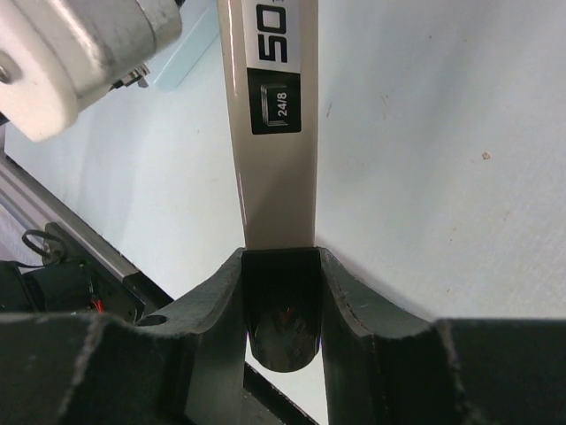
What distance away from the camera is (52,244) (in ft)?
1.458

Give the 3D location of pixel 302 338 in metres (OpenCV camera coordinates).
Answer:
(0.005, 0.044, 0.123)

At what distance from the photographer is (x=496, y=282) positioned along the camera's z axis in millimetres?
204

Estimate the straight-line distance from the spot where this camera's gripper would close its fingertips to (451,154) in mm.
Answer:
127

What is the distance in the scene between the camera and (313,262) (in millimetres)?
117

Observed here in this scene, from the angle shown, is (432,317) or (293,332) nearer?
(293,332)

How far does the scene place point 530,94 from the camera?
182 mm

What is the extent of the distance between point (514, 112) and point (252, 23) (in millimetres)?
163

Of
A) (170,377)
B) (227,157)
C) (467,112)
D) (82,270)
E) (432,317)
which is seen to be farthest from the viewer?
(82,270)

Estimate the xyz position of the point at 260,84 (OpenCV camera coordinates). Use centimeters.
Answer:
(-0.8, -3.8, 10.0)

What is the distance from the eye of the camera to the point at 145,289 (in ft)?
1.268

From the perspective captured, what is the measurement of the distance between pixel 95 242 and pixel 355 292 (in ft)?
1.364

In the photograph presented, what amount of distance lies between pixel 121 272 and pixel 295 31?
378 mm

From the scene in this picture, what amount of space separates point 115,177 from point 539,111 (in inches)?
15.12

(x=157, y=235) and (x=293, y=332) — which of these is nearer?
(x=293, y=332)

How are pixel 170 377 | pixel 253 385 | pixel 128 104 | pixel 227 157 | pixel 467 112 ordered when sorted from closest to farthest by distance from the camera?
pixel 170 377, pixel 467 112, pixel 227 157, pixel 253 385, pixel 128 104

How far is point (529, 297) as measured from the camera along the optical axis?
0.197 metres

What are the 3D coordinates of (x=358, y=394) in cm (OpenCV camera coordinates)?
(1.3, 3.2, 6.2)

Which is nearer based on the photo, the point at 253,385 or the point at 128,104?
the point at 253,385

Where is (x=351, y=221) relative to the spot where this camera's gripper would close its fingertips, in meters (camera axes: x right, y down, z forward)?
(0.047, -0.012, 0.097)

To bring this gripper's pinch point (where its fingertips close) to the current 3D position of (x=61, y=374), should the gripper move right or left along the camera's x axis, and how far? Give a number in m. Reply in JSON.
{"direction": "left", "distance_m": 0.019}

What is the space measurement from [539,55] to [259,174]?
0.559ft

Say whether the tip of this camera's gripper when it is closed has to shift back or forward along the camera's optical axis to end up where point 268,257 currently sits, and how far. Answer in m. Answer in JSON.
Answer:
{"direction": "back", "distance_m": 0.034}

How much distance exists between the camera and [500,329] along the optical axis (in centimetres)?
3.3

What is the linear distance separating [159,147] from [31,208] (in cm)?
29.2

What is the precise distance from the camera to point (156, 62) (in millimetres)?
297

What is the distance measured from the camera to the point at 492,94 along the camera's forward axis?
0.191 m
